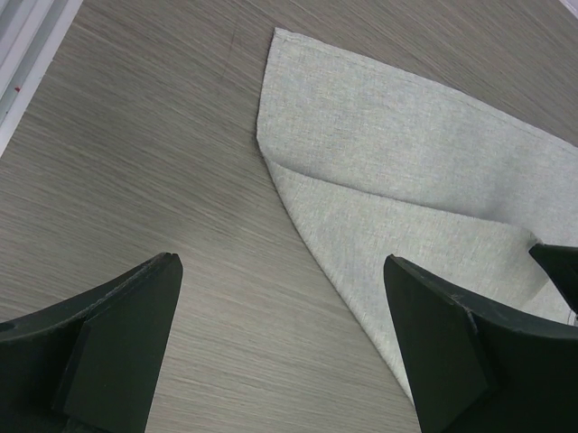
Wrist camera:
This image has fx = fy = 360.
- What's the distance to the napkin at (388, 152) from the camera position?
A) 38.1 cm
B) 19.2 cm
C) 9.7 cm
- A
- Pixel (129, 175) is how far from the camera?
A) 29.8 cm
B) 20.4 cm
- A
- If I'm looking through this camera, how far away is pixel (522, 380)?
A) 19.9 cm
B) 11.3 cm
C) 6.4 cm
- C
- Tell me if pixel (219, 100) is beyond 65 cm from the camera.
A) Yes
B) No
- B
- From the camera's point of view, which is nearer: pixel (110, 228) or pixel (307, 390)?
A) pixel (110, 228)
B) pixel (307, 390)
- A
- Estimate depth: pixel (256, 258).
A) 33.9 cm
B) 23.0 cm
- A
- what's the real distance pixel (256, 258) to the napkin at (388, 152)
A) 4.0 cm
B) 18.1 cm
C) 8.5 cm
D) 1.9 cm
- B
